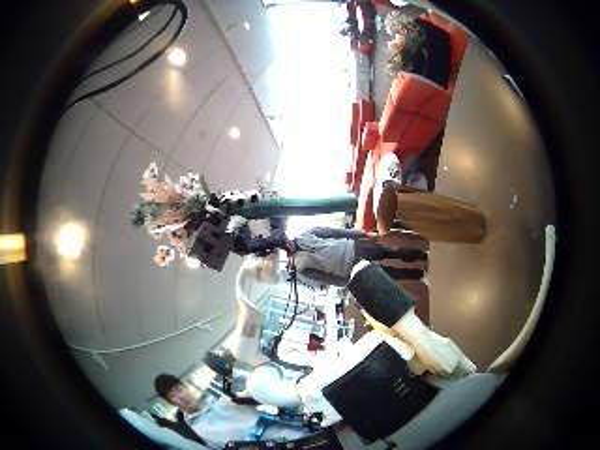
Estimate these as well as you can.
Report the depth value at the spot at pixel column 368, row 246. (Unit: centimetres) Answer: 108.2
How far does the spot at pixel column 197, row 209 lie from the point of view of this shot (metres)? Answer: 0.275
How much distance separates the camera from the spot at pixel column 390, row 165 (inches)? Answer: 51.4
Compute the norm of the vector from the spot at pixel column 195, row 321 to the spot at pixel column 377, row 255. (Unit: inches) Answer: 105.7
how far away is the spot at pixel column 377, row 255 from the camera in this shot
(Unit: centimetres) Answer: 104.0
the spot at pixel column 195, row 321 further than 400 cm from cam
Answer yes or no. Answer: No.
